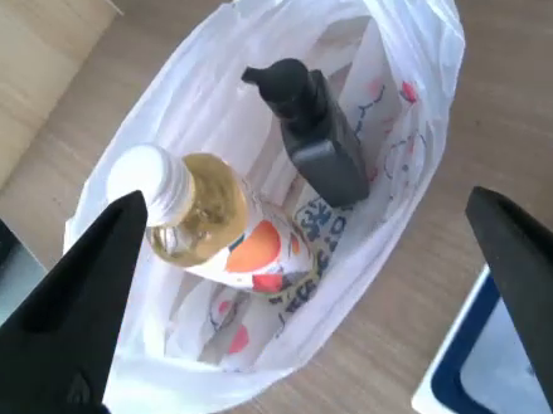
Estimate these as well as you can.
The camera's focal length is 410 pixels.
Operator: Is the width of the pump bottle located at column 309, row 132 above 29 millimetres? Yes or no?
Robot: yes
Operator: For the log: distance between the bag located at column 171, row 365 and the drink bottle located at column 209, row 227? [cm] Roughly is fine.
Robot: roughly 14 centimetres
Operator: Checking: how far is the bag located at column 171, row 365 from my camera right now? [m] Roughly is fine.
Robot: roughly 0.30 metres
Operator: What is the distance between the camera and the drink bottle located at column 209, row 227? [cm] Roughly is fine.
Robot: roughly 22 centimetres
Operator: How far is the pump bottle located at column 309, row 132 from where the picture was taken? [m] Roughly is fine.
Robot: roughly 0.26 metres
